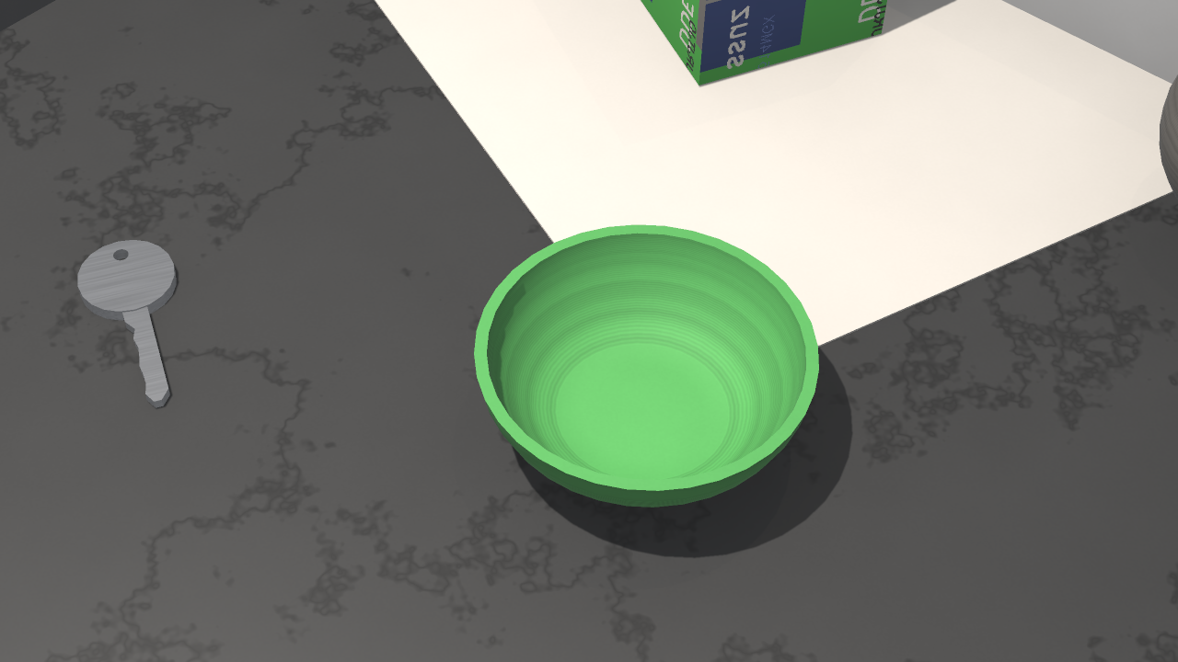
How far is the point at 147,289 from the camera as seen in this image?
49.3 cm

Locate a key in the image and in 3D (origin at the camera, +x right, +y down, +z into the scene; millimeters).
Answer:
[132,299], at (-118, -8, 491)

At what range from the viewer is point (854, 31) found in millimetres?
562

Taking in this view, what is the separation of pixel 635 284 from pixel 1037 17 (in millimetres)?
175

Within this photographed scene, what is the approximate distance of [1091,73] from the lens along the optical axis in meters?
0.559

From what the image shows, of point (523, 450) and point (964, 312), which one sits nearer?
point (523, 450)

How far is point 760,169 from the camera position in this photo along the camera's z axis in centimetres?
53.0

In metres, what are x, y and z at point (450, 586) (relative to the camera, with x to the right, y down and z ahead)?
(-0.032, 0.059, 0.441)

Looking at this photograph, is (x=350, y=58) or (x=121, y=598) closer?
(x=121, y=598)

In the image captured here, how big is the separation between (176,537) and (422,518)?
0.058 m

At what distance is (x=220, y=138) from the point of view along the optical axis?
0.535 meters

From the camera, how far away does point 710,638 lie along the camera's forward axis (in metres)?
0.433

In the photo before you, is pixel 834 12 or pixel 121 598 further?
pixel 834 12

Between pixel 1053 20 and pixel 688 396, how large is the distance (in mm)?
187

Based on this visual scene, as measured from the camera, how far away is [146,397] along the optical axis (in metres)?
0.473

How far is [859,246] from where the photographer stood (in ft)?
1.680

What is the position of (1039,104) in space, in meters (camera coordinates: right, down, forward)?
(0.131, -0.066, 0.550)

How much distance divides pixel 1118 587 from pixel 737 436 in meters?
0.096
